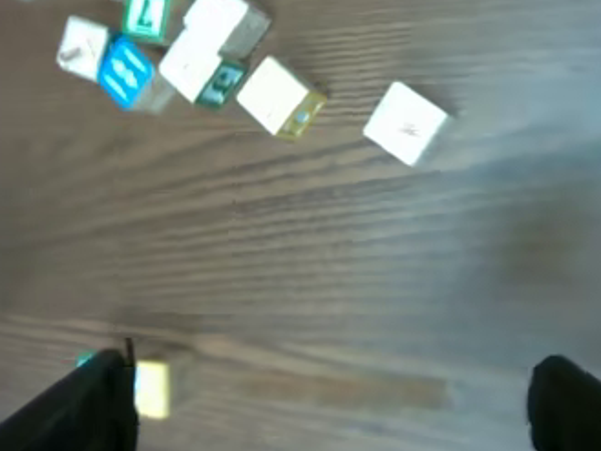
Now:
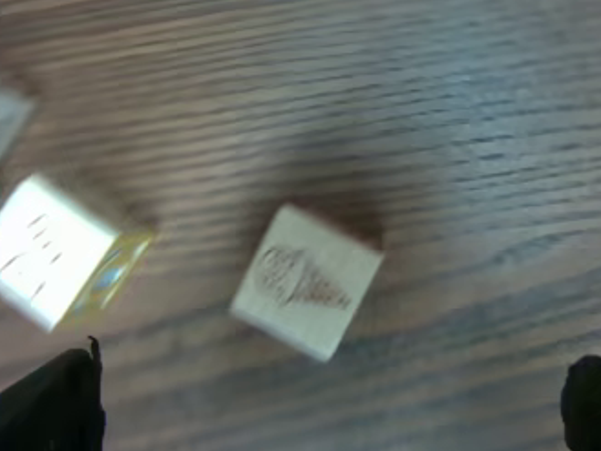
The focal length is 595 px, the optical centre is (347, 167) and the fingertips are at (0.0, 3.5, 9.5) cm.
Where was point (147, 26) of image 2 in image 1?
out of view
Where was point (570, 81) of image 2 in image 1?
[582, 28]
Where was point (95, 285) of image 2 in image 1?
[294, 119]
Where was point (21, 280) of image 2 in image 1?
[258, 110]
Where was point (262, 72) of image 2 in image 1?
[397, 11]
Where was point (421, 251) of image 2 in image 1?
[475, 123]
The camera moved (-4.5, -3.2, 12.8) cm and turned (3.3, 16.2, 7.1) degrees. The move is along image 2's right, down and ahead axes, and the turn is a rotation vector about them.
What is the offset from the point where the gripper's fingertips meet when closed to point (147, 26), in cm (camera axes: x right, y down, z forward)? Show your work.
In image 1: out of view, so can't triangulate
Depth ≈ 18.9 cm
Right of the camera = (x - centre x) · depth / focal length = (147 - 347) · 18.9 / 595 = -6.4 cm
Down from the camera = (y - centre y) · depth / focal length = (26 - 167) · 18.9 / 595 = -4.5 cm
Offset = (right, down, depth) - fingertips = (-6.4, -4.5, 18.9) - (0.0, 3.5, 9.5) = (-6.4, -8.0, 9.4) cm
If I closed now, would that point be between the fingertips? no
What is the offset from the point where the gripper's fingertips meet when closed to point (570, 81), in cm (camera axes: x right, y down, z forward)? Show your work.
In image 1: (582, 28)
Lens distortion: small
With the camera's turn undone = (582, 28) rotated by (-3.3, -16.2, -7.1) degrees = (386, 55)
Shift in x = 386 - 570 = -184 px
Pixels from centre = 386 - 347 = 39 px
Depth = (focal length · move right - pixels from centre · move ahead) / shift = (595 · (-4.5) - 39 · 12.8) / (-184) = (-2677.5 - 499.2) / (-184) = -3176.7 / (-184) = 17.3 cm
Right of the camera = (x - centre x) · depth / focal length = (570 - 347) · 17.3 / 595 = 6.5 cm
Down from the camera = (y - centre y) · depth / focal length = (81 - 167) · 17.3 / 595 = -2.5 cm
Offset = (right, down, depth) - fingertips = (6.5, -2.5, 17.3) - (0.0, 3.5, 9.5) = (6.5, -6.0, 7.8) cm
If I closed now, would that point be between the fingertips? no
